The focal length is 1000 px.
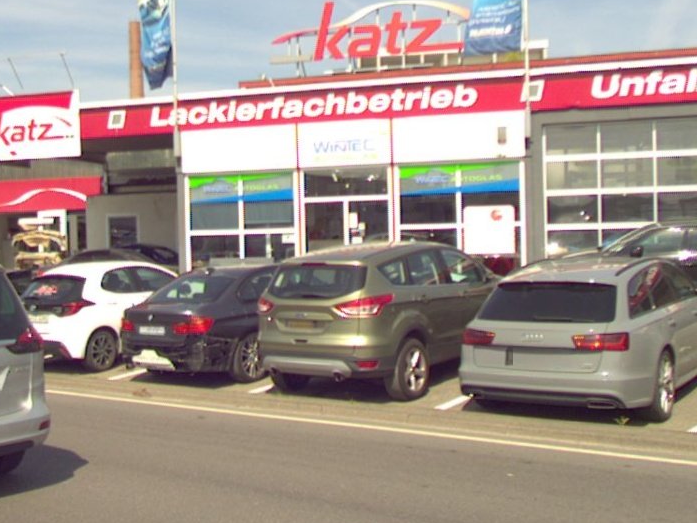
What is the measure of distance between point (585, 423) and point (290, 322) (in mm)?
3378

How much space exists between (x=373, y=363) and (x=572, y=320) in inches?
87.1

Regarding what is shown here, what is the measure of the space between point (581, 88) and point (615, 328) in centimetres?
1241

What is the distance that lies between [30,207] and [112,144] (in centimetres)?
613

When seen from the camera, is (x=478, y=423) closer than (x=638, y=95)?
Yes

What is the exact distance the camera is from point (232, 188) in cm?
2240

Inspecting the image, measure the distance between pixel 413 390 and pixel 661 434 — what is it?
3.01 metres

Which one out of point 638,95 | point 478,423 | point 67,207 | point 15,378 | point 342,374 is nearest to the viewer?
point 15,378

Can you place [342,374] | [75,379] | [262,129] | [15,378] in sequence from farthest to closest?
[262,129]
[342,374]
[75,379]
[15,378]

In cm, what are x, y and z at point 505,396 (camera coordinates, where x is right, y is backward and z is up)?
(144, -971, -124)

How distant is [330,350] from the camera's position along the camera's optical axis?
426 inches

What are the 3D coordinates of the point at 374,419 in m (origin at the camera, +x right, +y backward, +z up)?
(0.23, -10.06, -1.52)

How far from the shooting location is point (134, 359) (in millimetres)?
5942

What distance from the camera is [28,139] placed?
75.7 ft

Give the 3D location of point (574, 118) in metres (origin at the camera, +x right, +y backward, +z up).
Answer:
(4.47, -20.97, 2.80)

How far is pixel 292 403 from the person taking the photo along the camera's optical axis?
1067cm

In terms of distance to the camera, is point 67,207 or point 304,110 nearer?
point 304,110

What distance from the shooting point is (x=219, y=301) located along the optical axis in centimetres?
1255

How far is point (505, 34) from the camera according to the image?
21.3 m

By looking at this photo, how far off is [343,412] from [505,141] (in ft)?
39.6

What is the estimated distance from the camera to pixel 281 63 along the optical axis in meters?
28.0

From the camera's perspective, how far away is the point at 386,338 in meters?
10.8

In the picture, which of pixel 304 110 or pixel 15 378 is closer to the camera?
pixel 15 378
